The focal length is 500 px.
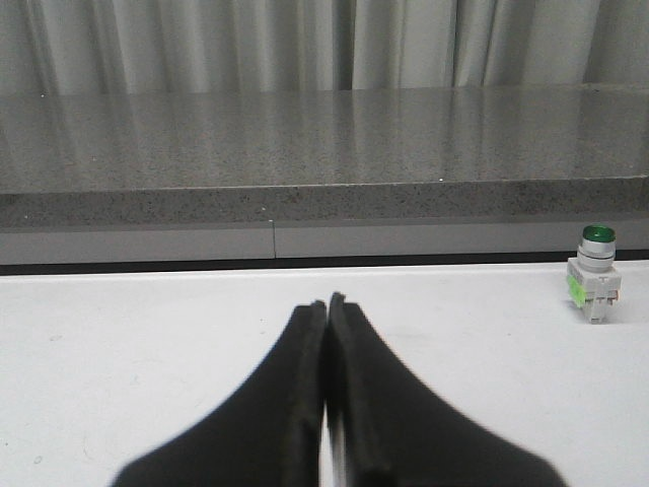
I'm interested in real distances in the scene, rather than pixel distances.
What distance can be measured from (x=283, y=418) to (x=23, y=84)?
4.289 feet

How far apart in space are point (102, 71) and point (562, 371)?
44.01 inches

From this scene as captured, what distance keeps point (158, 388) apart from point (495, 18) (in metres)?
0.963

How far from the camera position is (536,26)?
1.088m

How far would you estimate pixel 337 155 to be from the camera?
601 mm

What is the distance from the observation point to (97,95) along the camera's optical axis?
1101 mm

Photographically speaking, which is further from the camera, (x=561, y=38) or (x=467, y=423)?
(x=561, y=38)

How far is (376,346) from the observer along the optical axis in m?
0.097

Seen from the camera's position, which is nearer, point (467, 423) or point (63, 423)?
point (467, 423)

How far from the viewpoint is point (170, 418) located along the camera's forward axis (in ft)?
1.147

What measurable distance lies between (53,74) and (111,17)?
0.196 m

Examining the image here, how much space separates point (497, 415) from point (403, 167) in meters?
0.282

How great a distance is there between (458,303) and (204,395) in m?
0.244

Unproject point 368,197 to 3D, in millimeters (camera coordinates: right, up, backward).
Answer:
(44, 24, -506)

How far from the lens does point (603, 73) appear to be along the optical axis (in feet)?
3.709

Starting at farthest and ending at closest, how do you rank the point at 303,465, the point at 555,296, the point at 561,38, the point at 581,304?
the point at 561,38 > the point at 555,296 > the point at 581,304 > the point at 303,465

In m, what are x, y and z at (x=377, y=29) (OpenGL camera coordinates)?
(0.109, 0.399, -1.044)

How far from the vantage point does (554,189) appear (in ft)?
1.632

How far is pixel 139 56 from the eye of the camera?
1.090 m

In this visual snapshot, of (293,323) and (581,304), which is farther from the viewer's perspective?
(581,304)

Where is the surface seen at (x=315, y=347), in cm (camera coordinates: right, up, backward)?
(-0.2, -2.5, -10.0)

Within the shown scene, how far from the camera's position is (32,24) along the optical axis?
109.8 centimetres

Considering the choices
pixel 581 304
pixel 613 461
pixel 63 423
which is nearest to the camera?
pixel 613 461
